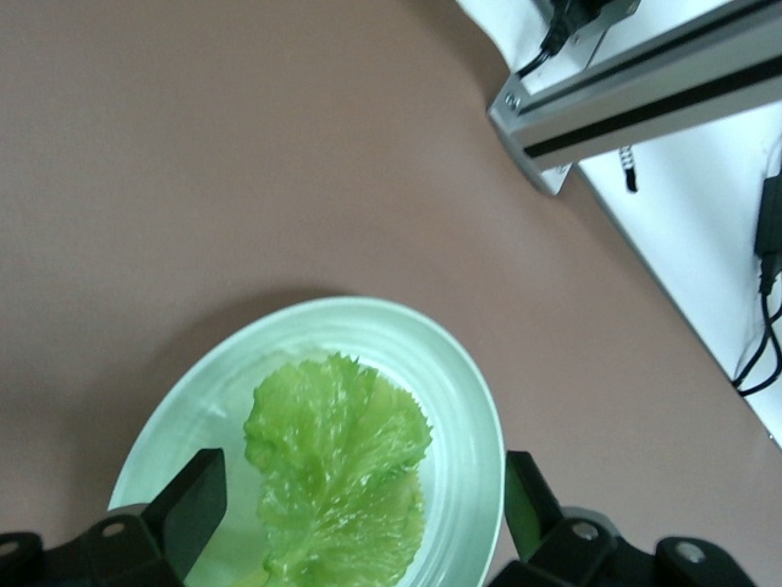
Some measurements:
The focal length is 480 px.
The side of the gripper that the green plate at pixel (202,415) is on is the left.
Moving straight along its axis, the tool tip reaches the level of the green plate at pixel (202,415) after 2.5 cm.
